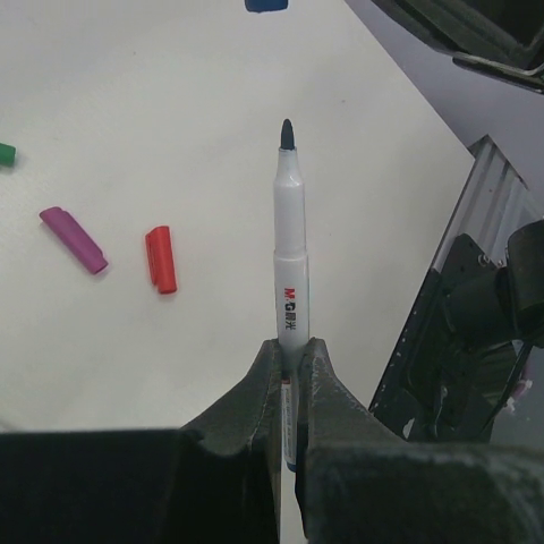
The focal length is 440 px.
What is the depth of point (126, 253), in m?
0.262
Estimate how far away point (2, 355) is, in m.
0.210
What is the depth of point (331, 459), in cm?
3.3
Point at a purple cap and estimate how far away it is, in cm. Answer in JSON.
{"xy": [57, 218], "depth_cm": 23.6}
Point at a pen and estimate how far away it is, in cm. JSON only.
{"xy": [290, 249], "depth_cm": 12.0}
